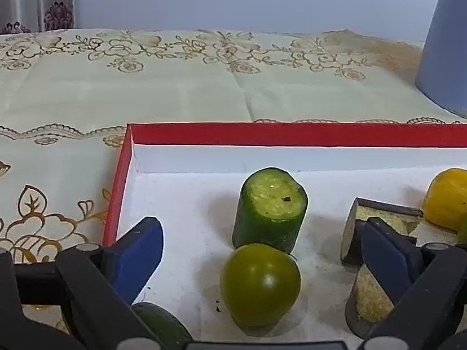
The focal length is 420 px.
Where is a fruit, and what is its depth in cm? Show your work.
Pixel: (259, 279)
Endpoints: (220, 285), (300, 285)
Apparent size = 300 - 220 = 80 px
Physical size ~ 3.4 cm
Depth = focal length * physical size / apparent size = 420 * 3.4 / 80 = 17.9 cm
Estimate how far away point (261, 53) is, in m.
0.489
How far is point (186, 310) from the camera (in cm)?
17.7
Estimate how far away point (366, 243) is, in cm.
13.6
